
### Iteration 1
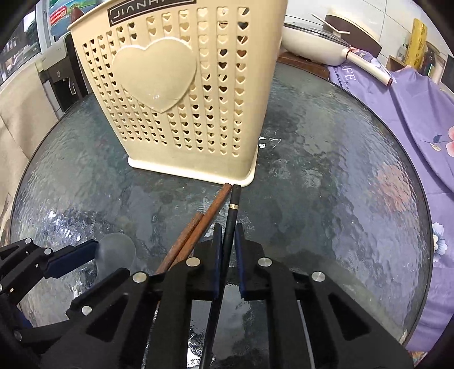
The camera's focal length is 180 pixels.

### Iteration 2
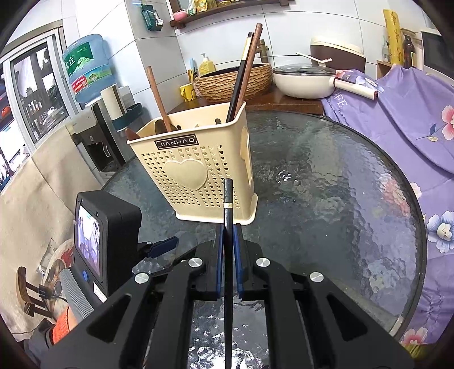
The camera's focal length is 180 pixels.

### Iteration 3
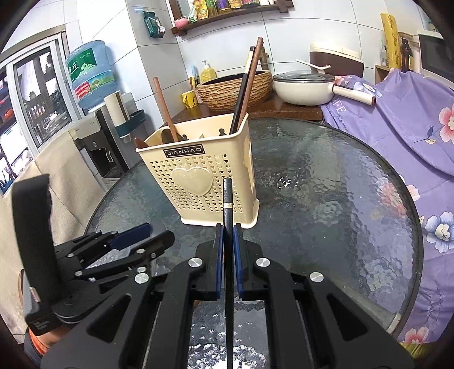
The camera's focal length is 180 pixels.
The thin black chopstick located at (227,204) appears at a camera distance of five inches.
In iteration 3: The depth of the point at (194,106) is forty inches.
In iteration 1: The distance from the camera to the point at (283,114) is nine inches.
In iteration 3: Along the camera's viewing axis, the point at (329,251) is eight inches out.
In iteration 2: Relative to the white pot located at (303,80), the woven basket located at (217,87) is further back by six inches.
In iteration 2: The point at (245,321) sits six inches from the camera.
